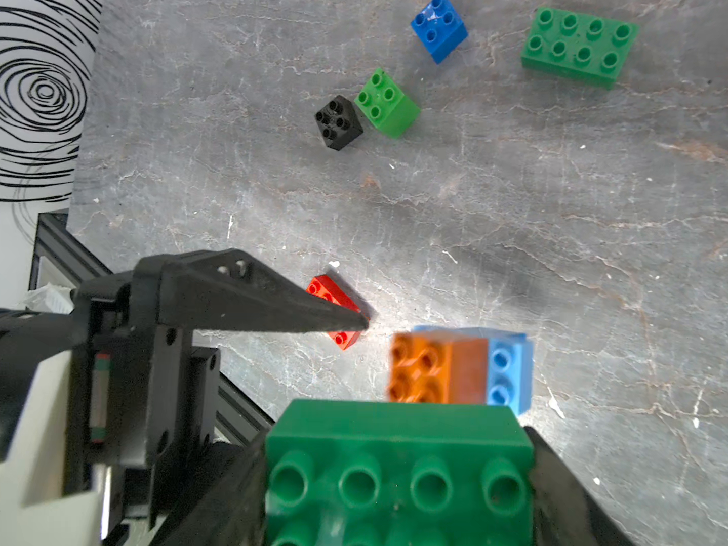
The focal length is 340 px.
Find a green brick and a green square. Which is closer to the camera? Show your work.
Green brick: at (390, 478), depth: about 8.1 cm
Green square: at (390, 110), depth: about 26.2 cm
Comparison: 8.1 < 26.2
Closer: green brick
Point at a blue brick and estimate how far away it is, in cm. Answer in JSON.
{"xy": [437, 26], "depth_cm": 26.2}
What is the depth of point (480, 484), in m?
0.08
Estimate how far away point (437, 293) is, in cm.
29.5
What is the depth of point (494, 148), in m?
0.27
